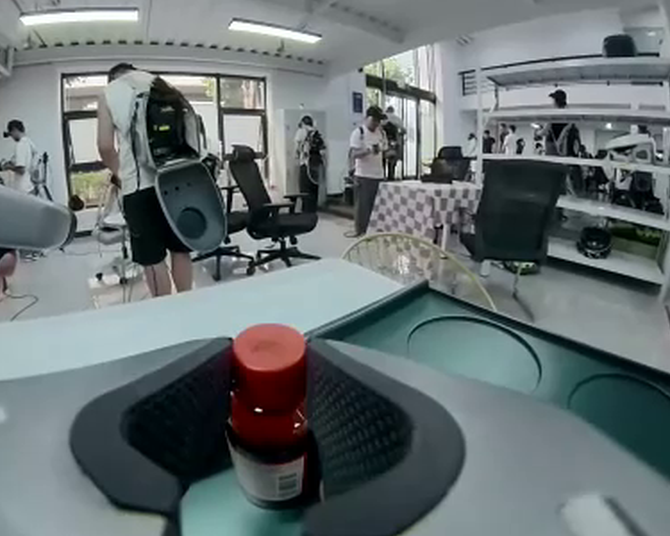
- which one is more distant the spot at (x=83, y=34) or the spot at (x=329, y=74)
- the spot at (x=329, y=74)
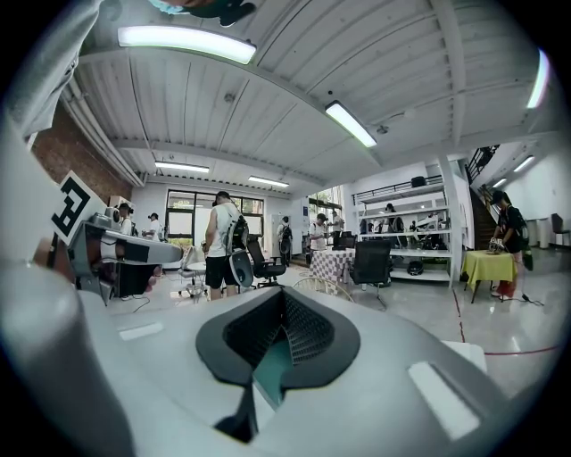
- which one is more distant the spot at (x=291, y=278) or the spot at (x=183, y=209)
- the spot at (x=183, y=209)
